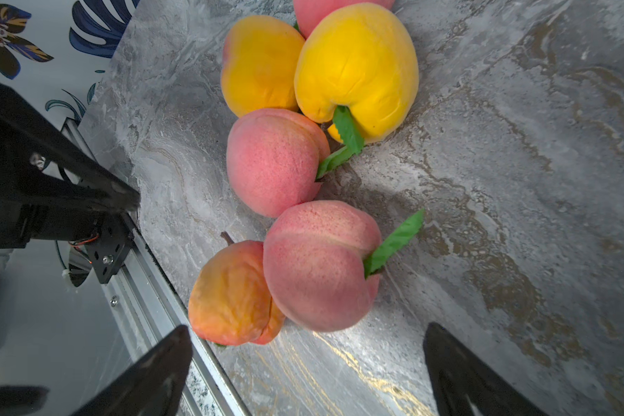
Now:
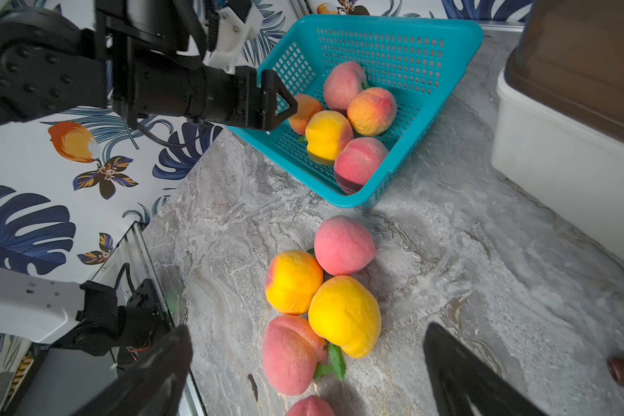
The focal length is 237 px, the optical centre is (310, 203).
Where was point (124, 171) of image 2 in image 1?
[23, 33]
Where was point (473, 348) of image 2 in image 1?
[579, 81]
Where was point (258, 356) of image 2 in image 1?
[233, 209]
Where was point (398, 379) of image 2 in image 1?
[444, 168]
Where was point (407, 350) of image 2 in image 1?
[457, 126]
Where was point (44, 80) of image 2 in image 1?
moved
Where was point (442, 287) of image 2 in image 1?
[513, 17]
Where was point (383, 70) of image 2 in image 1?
out of view
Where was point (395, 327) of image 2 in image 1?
[434, 102]
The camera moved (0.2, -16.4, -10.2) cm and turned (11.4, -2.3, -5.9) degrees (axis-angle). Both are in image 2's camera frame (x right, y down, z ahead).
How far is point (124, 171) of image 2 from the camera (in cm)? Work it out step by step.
In image 1: (23, 33)
Lens distortion: small, but non-square pixels can throw off triangulation
Depth by eye ≈ 58.5 cm
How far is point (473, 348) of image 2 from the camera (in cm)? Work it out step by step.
In image 1: (579, 81)
Lens distortion: small, but non-square pixels can throw off triangulation
Depth by eye ≈ 24.7 cm
